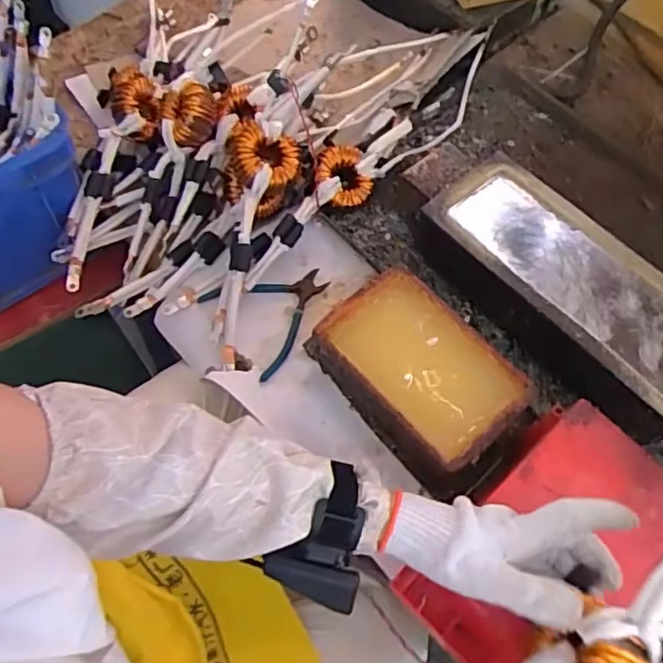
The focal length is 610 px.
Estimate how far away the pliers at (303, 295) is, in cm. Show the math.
Edge pixels: (198, 302), (329, 283)
Actual size parallel to the image plane: about 15.2 cm
Size in the image = sqrt((329 - 198)^2 + (302 - 283)^2) = 132 px
Distance from the camera = focal length * actual size / size in the image = 610 * 15.2 / 132 = 70.2 cm
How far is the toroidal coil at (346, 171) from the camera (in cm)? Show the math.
Edge pixels: (344, 145), (344, 209)
Actual size parallel to the image plane: about 7.9 cm
Size in the image = 209 - 145 = 64 px
Distance from the camera = focal length * actual size / size in the image = 610 * 7.9 / 64 = 75.3 cm
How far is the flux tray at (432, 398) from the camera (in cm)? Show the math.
Edge pixels: (350, 295), (506, 470)
Actual size parallel to the image plane: about 24.4 cm
Size in the image = sqrt((506 - 350)^2 + (470 - 295)^2) = 234 px
Distance from the camera = focal length * actual size / size in the image = 610 * 24.4 / 234 = 63.6 cm
